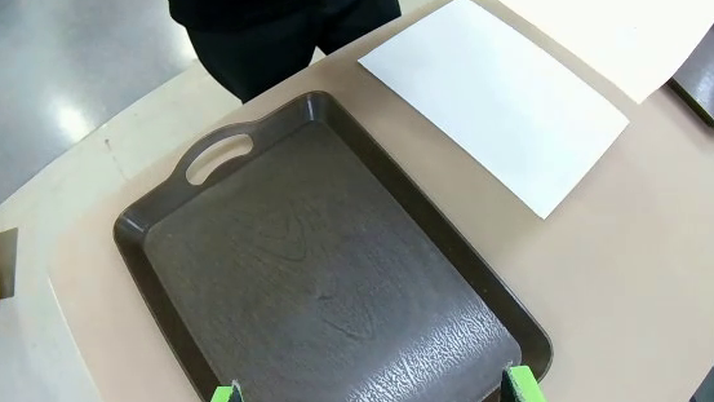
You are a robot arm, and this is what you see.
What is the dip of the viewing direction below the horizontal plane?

64 degrees

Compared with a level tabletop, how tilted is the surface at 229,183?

1 degree

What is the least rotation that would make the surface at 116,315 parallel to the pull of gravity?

90 degrees

